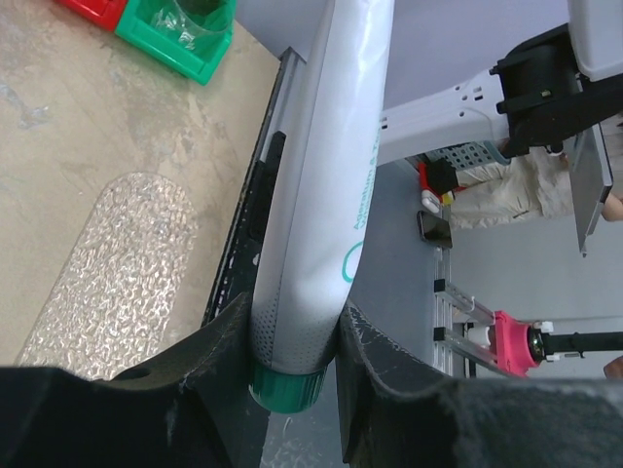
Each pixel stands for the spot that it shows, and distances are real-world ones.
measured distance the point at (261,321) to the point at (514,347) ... 1010 millimeters
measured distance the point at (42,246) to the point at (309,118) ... 364 millimeters
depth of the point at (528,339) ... 954 millimeters
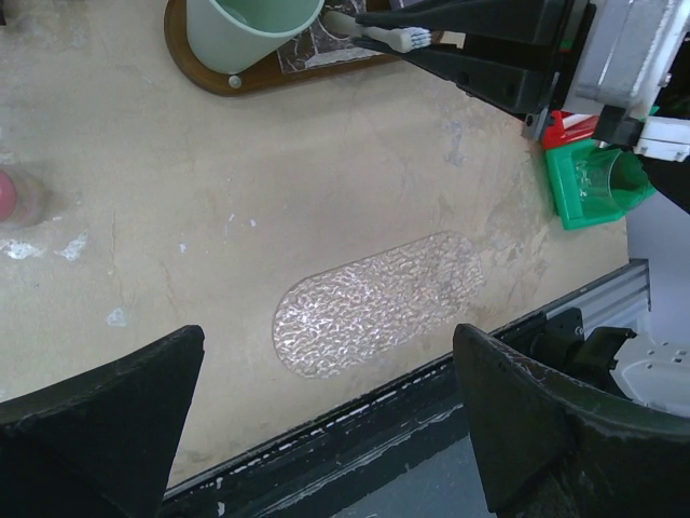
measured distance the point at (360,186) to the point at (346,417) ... 269 millimeters
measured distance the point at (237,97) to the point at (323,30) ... 121 millimeters
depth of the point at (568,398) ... 80 millimeters
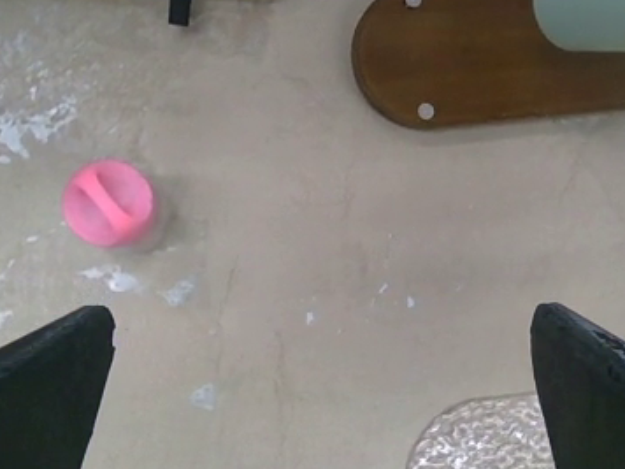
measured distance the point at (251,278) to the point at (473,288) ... 157 millimeters
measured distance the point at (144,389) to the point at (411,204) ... 216 millimeters
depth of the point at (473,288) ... 485 millimeters
